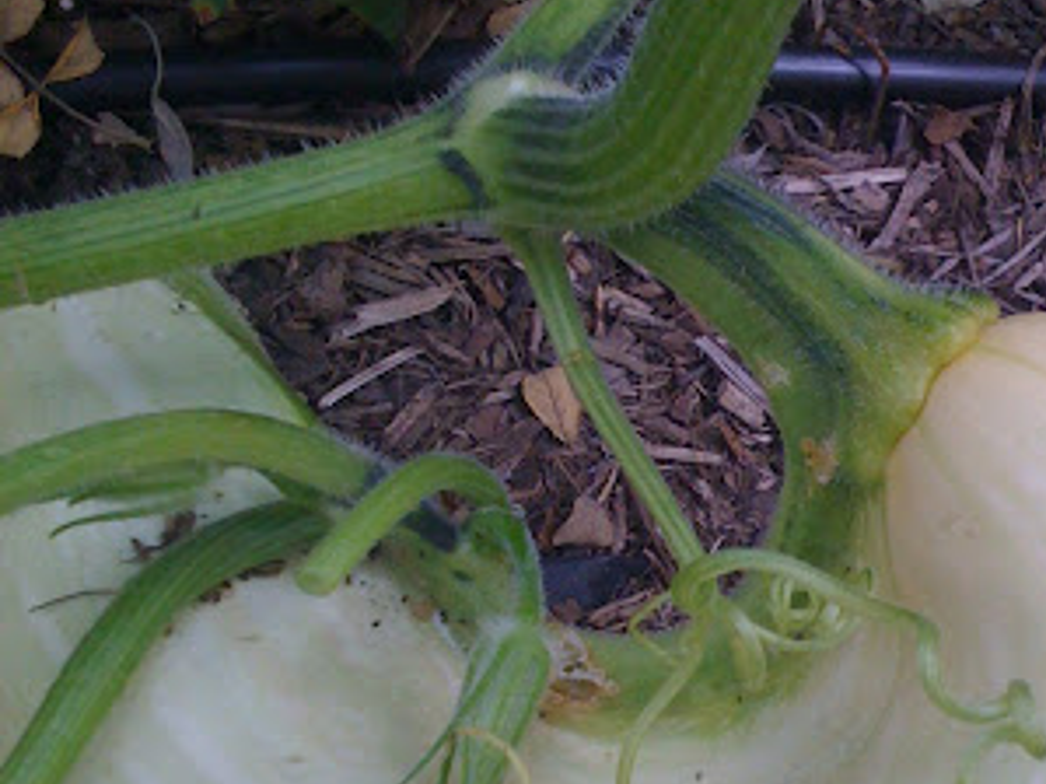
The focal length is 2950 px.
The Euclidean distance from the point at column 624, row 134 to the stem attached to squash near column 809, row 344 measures 3 in.
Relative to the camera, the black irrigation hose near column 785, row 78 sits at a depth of 39 in.
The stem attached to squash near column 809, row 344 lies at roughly 26 in from the camera.
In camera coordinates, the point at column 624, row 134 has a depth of 24 in.
